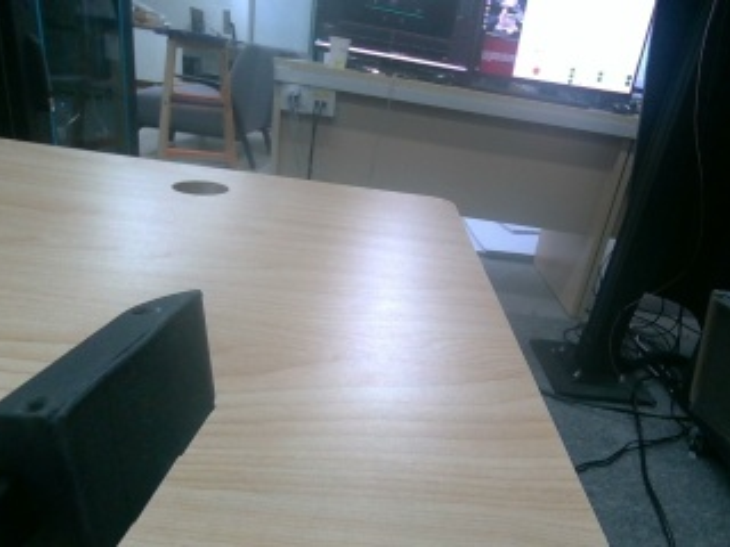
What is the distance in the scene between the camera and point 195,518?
156 mm

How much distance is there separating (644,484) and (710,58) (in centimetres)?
89.4

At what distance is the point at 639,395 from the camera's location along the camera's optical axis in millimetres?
1304

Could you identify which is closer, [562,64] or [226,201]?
[226,201]

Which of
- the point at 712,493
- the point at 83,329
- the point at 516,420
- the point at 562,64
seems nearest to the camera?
the point at 516,420

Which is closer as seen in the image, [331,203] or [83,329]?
[83,329]

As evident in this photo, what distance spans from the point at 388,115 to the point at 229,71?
2.863 feet

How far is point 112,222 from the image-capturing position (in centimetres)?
37.2

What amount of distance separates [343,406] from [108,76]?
86.65 inches

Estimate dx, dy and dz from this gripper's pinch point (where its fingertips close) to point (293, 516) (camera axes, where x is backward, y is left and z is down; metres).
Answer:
(-0.048, 0.042, 0.071)

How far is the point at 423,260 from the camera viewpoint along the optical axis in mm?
371

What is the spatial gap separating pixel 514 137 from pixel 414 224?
50.24 inches

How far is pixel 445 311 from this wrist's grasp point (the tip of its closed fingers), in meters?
0.194

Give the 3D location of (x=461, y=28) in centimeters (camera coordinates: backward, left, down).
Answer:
(-206.6, -41.2, -104.0)

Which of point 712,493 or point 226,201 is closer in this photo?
point 226,201

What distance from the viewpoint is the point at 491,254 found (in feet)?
7.621

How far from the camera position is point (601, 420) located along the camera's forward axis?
120.2 cm

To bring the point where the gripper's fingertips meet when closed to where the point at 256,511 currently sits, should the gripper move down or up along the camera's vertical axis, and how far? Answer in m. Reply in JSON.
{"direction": "down", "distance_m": 0.069}

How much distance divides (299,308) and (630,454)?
1.117m

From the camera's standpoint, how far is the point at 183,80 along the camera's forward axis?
86.68 inches

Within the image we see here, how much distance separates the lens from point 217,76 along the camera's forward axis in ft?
7.188

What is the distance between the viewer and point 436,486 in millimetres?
175

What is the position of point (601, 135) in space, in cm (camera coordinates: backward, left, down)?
(-156.4, -77.7, -45.4)

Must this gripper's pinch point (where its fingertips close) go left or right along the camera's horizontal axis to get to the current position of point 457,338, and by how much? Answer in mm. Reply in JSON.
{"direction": "right", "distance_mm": 33}

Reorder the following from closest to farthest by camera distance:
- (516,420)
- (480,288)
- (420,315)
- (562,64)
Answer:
(516,420), (420,315), (480,288), (562,64)

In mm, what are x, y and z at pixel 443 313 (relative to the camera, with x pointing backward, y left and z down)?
(-297, -48, 24)

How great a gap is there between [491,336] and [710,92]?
3.234 ft
